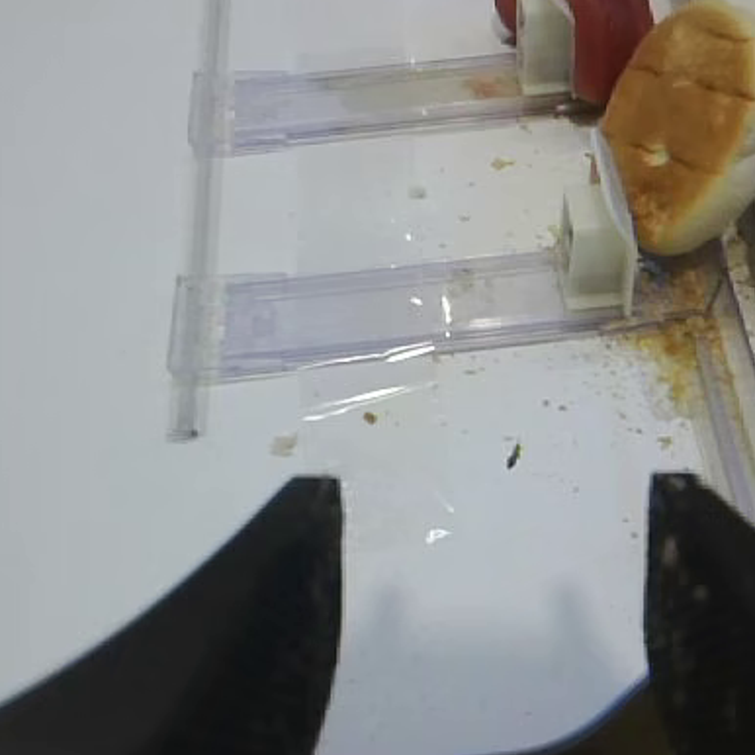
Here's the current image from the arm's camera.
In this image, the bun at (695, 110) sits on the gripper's right.
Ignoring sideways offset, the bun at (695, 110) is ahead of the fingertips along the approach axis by 23.1 cm.
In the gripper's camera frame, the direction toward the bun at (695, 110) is up.
